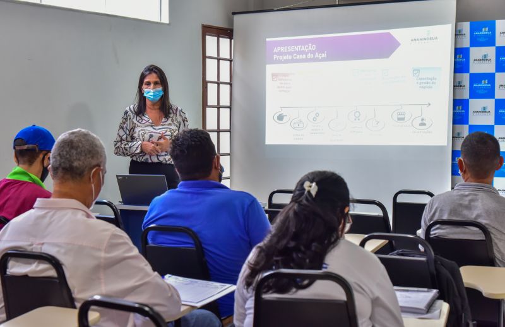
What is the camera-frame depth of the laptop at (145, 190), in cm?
352.9
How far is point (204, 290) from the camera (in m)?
1.81
